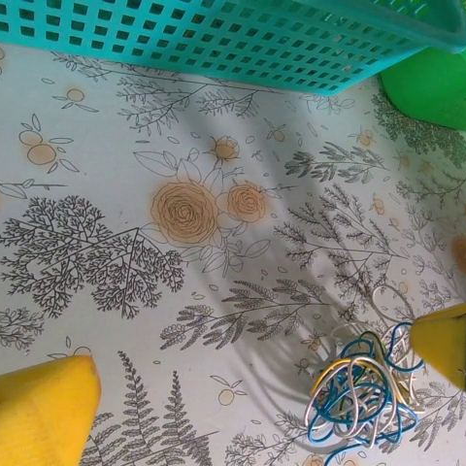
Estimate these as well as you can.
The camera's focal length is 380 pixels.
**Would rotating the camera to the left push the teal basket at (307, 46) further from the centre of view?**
yes

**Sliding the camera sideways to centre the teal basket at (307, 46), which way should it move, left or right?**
right

